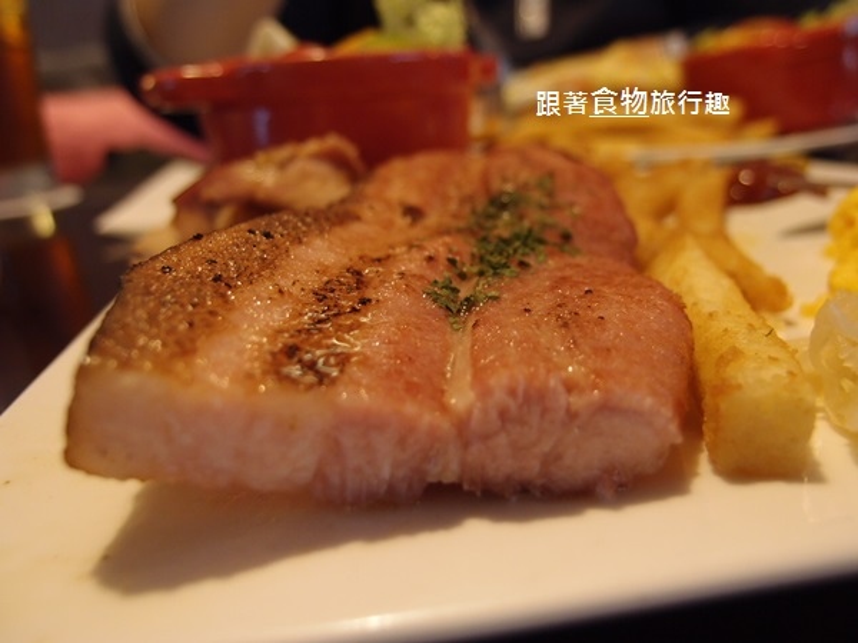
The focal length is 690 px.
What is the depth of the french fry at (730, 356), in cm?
15.5
